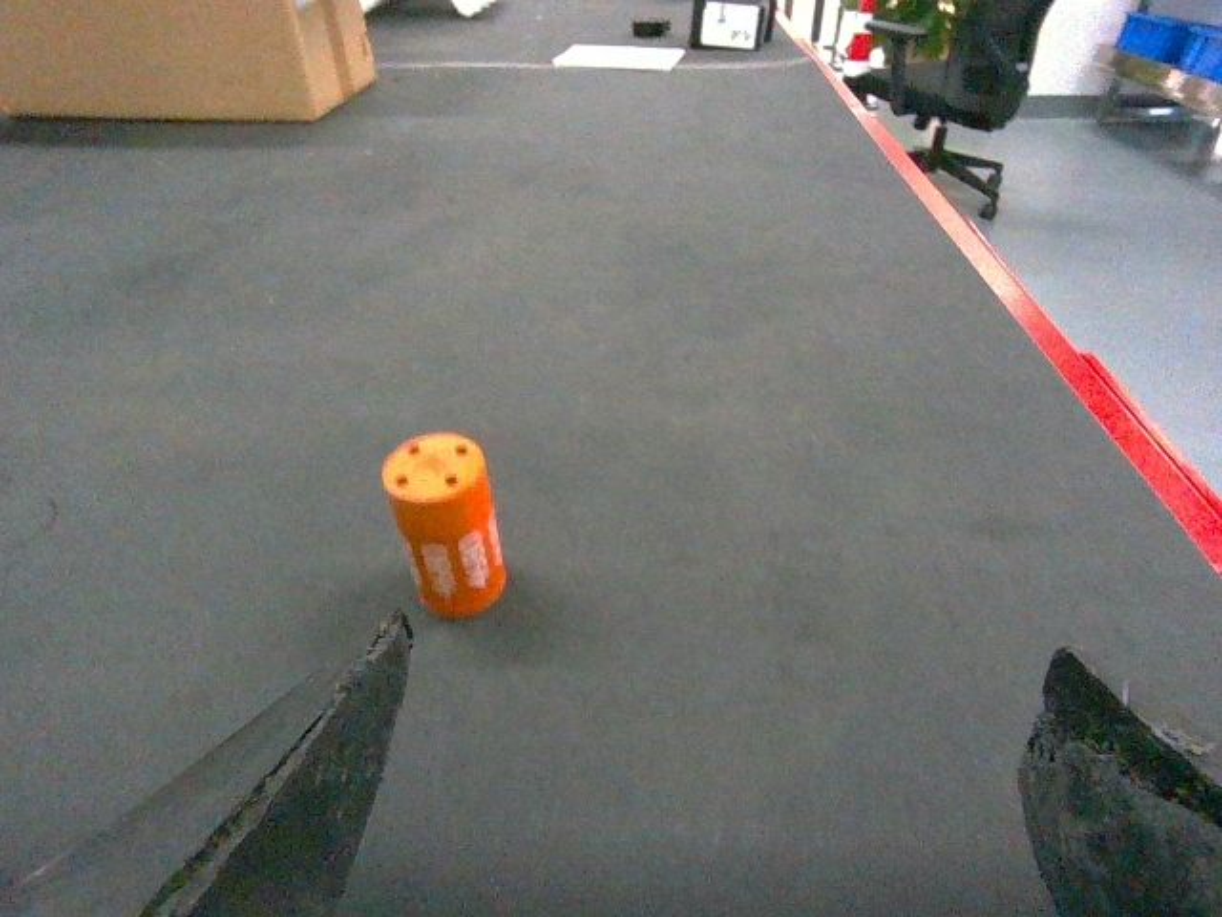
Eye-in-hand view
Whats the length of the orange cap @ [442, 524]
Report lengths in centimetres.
9 cm

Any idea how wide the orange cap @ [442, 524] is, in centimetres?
4 cm

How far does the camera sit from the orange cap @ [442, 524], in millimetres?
336 mm

